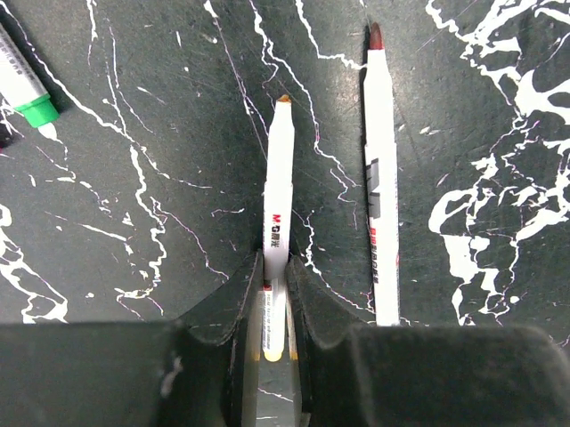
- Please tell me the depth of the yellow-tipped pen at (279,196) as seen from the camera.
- About 0.124 m.
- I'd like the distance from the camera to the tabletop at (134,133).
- About 0.118 m.
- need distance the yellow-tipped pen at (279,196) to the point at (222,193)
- About 0.022 m.
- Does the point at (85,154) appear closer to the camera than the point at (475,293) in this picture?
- Yes.
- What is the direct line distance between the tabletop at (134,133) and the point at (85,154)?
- About 0.020 m.
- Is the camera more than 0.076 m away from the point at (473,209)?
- Yes.
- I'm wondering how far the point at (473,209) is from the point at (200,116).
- About 0.107 m.
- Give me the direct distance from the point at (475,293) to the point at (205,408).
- About 0.146 m.
